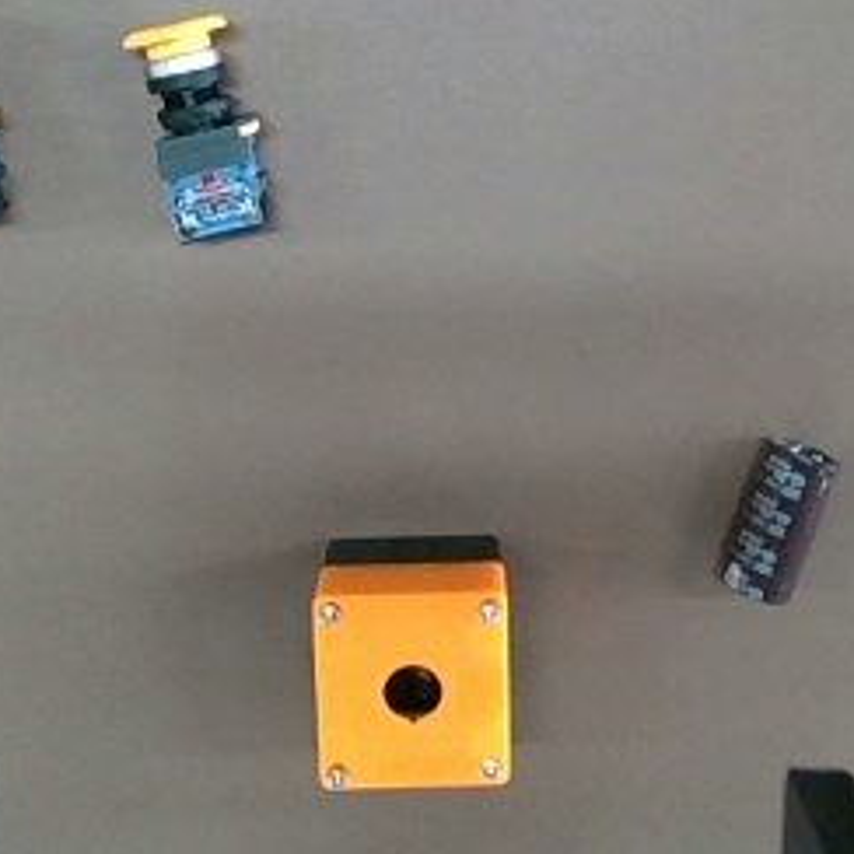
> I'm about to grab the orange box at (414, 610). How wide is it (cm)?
7 centimetres.
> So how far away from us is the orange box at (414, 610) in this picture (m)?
0.50 metres.
